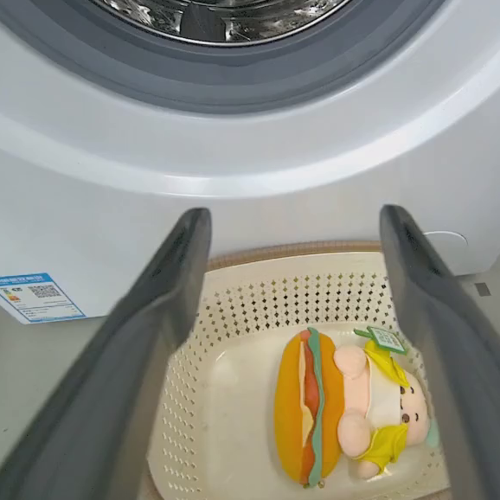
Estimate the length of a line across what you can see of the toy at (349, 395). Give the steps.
Physical size ≈ 12.7 cm
Opposite edges: (343, 346), (361, 478)
Apparent size = √((361 − 343)² + (478 − 346)²) = 133 px
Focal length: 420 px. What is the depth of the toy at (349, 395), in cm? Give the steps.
Depth = focal length × physical size ÷ apparent size = 420 × 12.7 ÷ 133 = 40.1 cm
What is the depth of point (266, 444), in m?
0.462
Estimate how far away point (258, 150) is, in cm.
37.4
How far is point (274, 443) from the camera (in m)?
0.461
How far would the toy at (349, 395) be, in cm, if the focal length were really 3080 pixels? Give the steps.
Depth = focal length × physical size ÷ apparent size = 3080 × 12.7 ÷ 133 = 294.1 cm
